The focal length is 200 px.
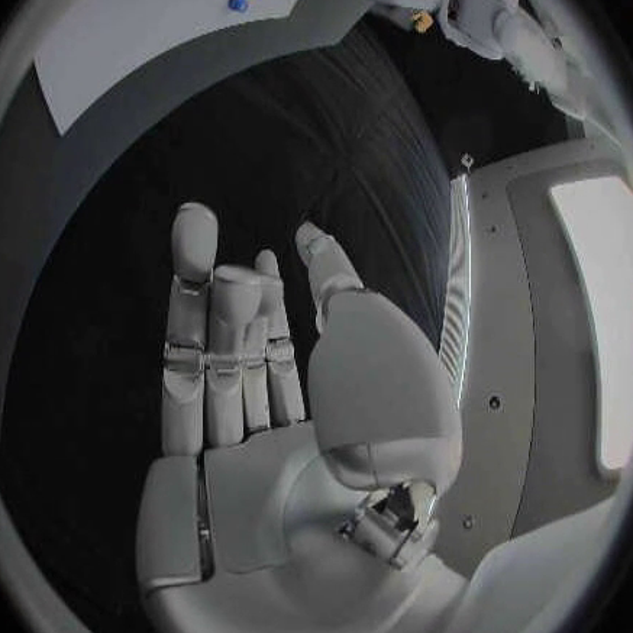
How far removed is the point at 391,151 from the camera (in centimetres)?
112.3

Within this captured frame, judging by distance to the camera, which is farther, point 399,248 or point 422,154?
point 422,154

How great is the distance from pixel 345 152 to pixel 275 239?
58.1 cm

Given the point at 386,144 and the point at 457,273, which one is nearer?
the point at 386,144

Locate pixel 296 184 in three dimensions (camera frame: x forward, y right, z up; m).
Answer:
(0.657, -0.071, 0.393)

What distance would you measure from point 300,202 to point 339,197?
0.226 metres

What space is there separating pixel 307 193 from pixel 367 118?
78.2 cm

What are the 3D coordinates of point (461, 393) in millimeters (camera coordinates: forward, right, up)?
(1429, 1302, -551)

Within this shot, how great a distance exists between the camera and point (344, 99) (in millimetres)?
851

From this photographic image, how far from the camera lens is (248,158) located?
52.5cm

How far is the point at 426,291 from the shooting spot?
1328 millimetres

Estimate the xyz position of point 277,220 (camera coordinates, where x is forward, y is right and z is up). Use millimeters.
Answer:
(606, -128, 255)

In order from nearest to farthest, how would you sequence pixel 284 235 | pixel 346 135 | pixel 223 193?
pixel 223 193
pixel 284 235
pixel 346 135

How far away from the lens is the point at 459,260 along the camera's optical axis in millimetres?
1697

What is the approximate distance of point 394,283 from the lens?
1.051 m

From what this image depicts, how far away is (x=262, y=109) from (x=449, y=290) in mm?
1855

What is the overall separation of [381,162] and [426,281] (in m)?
0.757

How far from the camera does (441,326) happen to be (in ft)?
5.007

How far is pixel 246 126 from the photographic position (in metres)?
0.512

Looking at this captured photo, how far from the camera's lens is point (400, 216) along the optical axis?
1.128m

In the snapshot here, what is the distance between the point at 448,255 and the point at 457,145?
5.039ft

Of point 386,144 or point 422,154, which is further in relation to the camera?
point 422,154

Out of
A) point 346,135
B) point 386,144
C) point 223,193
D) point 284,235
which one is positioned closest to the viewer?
point 223,193
